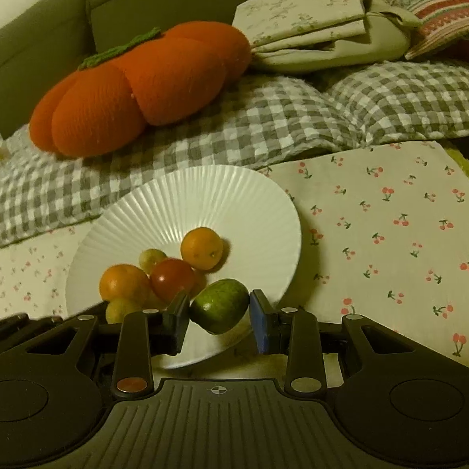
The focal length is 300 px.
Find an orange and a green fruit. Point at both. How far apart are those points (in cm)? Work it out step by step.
Orange: at (202, 247), depth ~ 24.4 cm
Green fruit: at (220, 306), depth ~ 13.0 cm
Difference across the image ~ 2.4 cm
Depth difference = 24.4 - 13.0 = 11.4 cm
Distance = sqrt(difference across the image**2 + depth difference**2) = sqrt(2.4**2 + 11.4**2) = 11.6 cm
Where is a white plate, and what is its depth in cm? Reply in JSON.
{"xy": [235, 202], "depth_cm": 28.0}
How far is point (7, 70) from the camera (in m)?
0.72
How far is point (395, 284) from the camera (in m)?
0.20
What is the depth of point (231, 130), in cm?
34.6
